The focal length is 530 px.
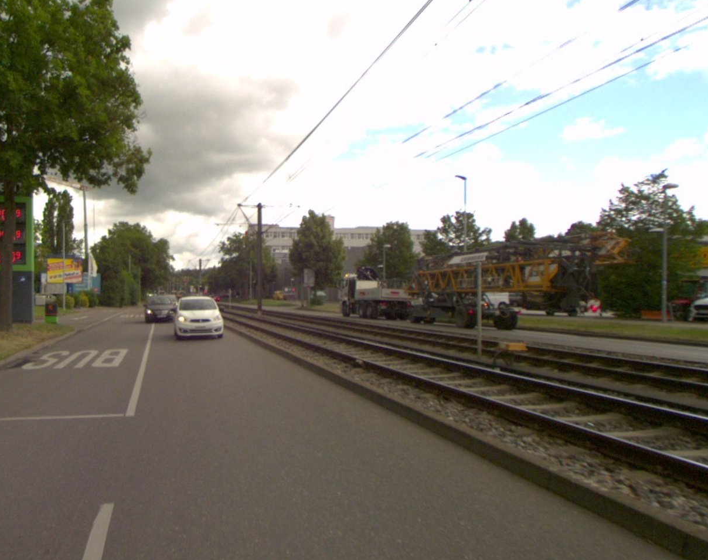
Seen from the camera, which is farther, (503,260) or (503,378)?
(503,260)

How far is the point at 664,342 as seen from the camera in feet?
69.7

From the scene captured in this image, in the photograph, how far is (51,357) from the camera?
13.0 metres

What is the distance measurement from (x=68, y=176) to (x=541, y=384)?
15314 millimetres

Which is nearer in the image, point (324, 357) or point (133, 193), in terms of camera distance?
point (324, 357)

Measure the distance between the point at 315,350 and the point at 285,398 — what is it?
17.0 feet

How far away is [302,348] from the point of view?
14.5 metres

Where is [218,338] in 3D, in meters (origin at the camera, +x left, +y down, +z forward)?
(4.93, 2.08, 18.43)

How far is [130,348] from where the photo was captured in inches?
617

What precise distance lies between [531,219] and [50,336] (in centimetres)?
6100

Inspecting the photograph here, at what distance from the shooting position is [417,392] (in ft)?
27.5

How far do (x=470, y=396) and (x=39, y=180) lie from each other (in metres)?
14.2

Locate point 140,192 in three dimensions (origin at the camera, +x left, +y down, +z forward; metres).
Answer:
(7.65, -3.18, 17.84)

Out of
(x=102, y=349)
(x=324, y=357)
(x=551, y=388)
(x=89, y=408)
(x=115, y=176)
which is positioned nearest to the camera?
(x=89, y=408)

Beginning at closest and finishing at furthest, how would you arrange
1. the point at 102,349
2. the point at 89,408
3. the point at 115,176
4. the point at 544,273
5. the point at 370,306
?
the point at 89,408
the point at 102,349
the point at 115,176
the point at 544,273
the point at 370,306

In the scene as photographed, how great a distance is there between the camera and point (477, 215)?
47.1 meters

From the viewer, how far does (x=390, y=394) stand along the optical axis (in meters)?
8.55

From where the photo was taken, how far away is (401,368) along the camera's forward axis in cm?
1173

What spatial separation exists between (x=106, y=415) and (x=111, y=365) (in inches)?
217

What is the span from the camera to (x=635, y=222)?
31.0 m

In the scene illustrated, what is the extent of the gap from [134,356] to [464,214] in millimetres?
37214

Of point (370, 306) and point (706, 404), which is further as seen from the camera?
point (370, 306)

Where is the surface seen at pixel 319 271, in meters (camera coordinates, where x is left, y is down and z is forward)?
(4.98, -0.96, 65.91)
